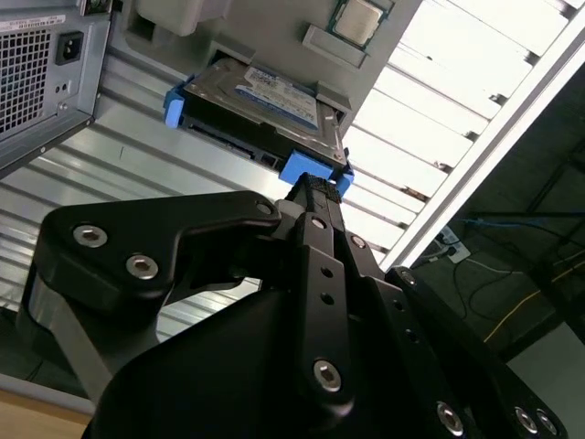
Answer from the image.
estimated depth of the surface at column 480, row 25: 31 cm
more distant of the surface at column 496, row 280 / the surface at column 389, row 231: the surface at column 496, row 280
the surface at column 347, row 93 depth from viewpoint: 33 cm
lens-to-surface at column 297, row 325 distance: 7 cm
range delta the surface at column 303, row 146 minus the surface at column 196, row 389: 15 cm
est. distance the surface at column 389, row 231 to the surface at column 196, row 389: 39 cm
